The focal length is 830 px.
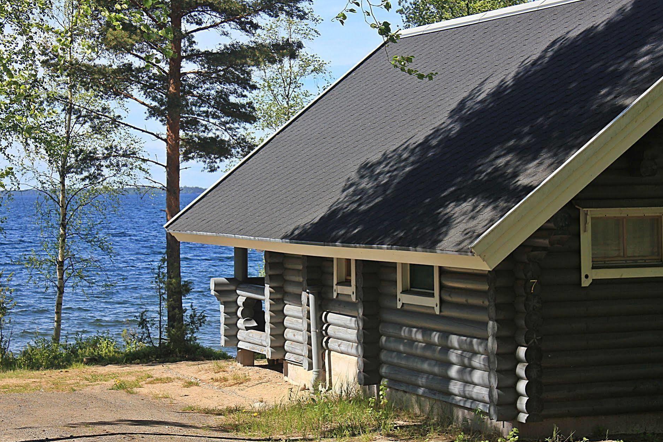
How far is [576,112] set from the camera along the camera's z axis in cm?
949

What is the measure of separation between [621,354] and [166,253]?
14.1 m

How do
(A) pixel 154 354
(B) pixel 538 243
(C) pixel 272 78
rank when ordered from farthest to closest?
1. (C) pixel 272 78
2. (A) pixel 154 354
3. (B) pixel 538 243

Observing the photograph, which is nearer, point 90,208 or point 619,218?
point 619,218

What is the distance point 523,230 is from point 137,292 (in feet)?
134

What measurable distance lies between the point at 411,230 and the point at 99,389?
7.86 meters

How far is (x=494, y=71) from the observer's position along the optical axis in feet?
41.1

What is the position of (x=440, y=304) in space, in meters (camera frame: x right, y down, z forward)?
(1.38, 1.05, 10.42)

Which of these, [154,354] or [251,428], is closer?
[251,428]

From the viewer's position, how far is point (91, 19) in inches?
822

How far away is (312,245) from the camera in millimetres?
10988

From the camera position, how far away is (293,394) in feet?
44.4

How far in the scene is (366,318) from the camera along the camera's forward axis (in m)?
11.7

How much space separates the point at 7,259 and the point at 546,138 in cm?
5355

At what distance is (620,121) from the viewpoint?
863cm

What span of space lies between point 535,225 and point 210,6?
14.9 metres

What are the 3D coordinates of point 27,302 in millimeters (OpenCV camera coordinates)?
(-14310, 3834, 39139)

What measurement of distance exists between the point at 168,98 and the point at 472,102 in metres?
11.0

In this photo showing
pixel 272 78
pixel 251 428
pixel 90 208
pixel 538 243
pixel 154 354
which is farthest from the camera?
pixel 272 78

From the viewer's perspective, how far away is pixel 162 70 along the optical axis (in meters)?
10.6

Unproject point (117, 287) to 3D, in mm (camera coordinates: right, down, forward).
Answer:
(-12392, 3829, 47971)

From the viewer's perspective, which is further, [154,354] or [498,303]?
[154,354]

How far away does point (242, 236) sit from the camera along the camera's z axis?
12932 mm
